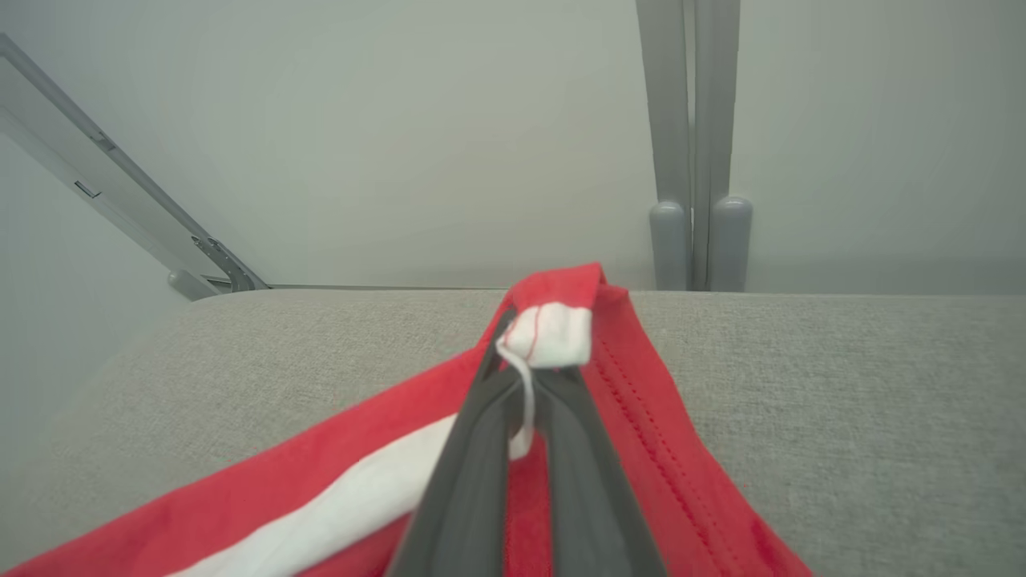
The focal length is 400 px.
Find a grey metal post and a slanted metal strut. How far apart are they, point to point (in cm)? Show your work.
Grey metal post: at (716, 123), depth ~ 37.4 cm
Slanted metal strut: at (121, 187), depth ~ 74.6 cm
Difference across the image ~ 96.1 cm
Depth difference = 74.6 - 37.4 = 37.2 cm
Straight-line distance = sqrt(difference across the image**2 + depth difference**2) = sqrt(96.1**2 + 37.2**2) = 103.0 cm
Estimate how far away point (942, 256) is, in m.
0.395
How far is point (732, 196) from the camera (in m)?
0.424
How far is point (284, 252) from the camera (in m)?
0.782
